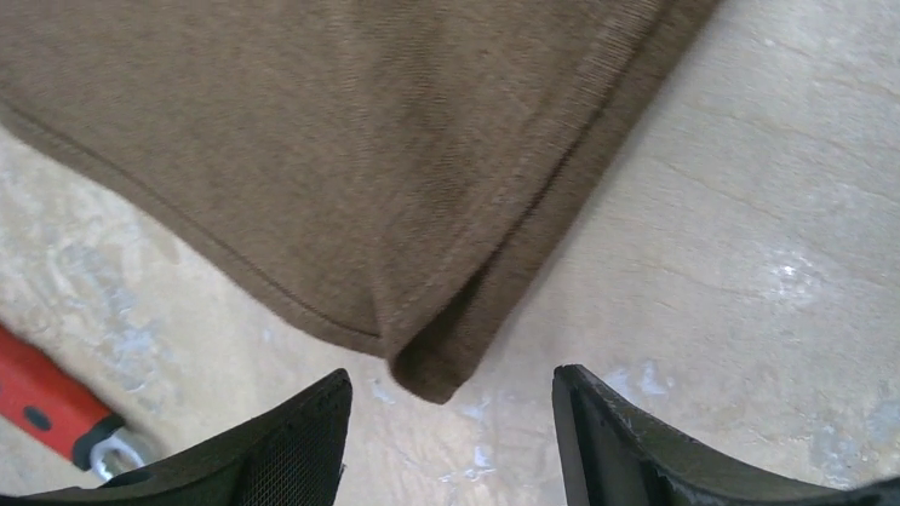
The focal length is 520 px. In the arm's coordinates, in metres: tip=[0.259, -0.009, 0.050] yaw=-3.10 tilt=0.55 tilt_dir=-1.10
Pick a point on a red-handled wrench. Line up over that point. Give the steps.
Red-handled wrench: pixel (17, 380)
Going straight down, the gripper lands at: (486, 341)
Error right in the image ≈ -0.210 m
Error up in the image ≈ -0.038 m
Image right, in the arm's axes = (cos(yaw), sin(yaw)) = (cos(-3.10), sin(-3.10)) = (-0.999, -0.042)
Image up, in the arm's axes = (-sin(yaw), cos(yaw)) = (0.042, -0.999)
Move = error right × image right + error up × image up = -0.210 × (-0.999, -0.042) + (-0.038) × (0.042, -0.999) = (0.208, 0.047) m
Goal = tip + move = (0.259, -0.009) + (0.208, 0.047) = (0.467, 0.038) m
Distance to move = √(0.208² + 0.047²) = 0.213 m
Already lined up (within 0.02 m)? 0.213 ≥ 0.02, so no
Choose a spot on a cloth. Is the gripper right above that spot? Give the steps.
Cloth: pixel (367, 144)
Going straight down, the gripper lands at: (486, 341)
Error right in the image ≈ -0.036 m
Error up in the image ≈ 0.064 m
Image right, in the arm's axes = (cos(yaw), sin(yaw)) = (cos(-3.10), sin(-3.10)) = (-0.999, -0.042)
Image up, in the arm's axes = (-sin(yaw), cos(yaw)) = (0.042, -0.999)
Move = error right × image right + error up × image up = -0.036 × (-0.999, -0.042) + 0.064 × (0.042, -0.999) = (0.039, -0.062) m
Goal = tip + move = (0.259, -0.009) + (0.039, -0.062) = (0.298, -0.071) m
Distance to move = √(0.039² + (-0.062)²) = 0.073 m
Lined up (within 0.02 m)? 0.073 ≥ 0.02, so no
